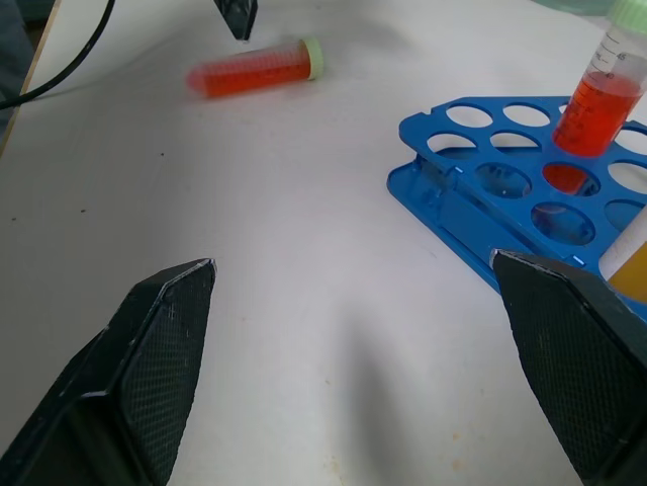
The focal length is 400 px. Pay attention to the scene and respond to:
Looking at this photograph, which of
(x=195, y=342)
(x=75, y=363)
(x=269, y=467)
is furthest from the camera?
(x=269, y=467)

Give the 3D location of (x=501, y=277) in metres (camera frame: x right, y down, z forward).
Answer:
(0.044, 0.008, 0.096)

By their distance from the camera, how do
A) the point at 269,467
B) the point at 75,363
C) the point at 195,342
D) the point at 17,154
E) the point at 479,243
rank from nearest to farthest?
1. the point at 75,363
2. the point at 195,342
3. the point at 269,467
4. the point at 479,243
5. the point at 17,154

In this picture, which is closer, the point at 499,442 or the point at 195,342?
the point at 195,342

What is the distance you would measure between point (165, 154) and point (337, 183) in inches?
4.74

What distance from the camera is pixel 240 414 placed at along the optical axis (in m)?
0.168

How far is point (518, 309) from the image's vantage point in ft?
0.287

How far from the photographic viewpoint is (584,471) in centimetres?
6.5

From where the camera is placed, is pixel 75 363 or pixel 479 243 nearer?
pixel 75 363

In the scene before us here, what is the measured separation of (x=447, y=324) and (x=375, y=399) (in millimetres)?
54

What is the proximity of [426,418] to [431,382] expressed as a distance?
1.7 centimetres

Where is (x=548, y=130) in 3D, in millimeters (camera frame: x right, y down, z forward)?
(134, -66, 231)

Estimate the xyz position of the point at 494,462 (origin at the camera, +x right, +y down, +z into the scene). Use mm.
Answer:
(70, 87, 157)

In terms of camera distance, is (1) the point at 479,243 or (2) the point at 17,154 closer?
(1) the point at 479,243

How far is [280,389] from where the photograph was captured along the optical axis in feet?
0.574

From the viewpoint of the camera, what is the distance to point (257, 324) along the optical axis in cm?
19.5

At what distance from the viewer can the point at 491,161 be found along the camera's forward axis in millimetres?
208

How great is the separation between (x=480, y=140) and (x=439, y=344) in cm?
11.4

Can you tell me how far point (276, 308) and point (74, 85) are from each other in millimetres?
270

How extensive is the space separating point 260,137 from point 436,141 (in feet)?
0.411

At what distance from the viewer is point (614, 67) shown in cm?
18.3

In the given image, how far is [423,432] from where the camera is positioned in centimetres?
16.4

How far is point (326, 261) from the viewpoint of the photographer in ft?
0.725
